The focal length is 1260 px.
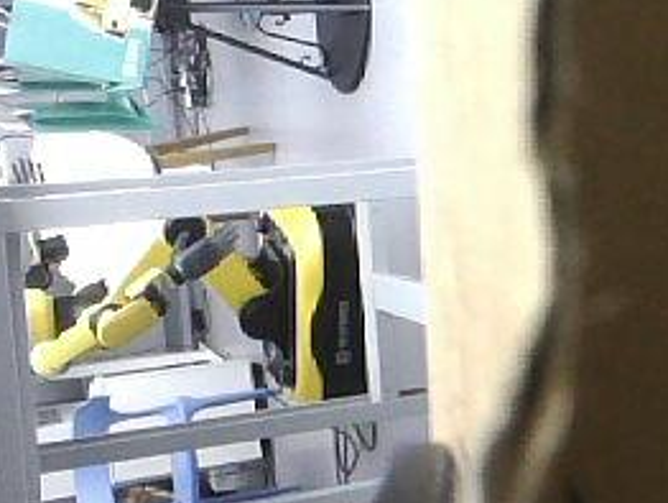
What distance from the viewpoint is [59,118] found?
3.324 meters

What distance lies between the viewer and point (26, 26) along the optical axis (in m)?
3.072

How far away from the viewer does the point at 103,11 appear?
10.169ft

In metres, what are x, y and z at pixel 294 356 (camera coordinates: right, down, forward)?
(-0.101, 0.274, 3.346)

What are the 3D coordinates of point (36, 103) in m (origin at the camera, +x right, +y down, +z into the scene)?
(-0.757, -0.383, 3.338)

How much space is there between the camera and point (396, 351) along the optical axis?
338.7 cm

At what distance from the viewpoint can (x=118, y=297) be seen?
3358 millimetres

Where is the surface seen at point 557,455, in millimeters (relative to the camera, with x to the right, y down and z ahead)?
(18, 17, 103)

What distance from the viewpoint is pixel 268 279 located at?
3.387 m

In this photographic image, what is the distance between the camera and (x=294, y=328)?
335.1cm

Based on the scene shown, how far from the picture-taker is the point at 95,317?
3343 mm

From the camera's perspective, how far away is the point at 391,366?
3.390m
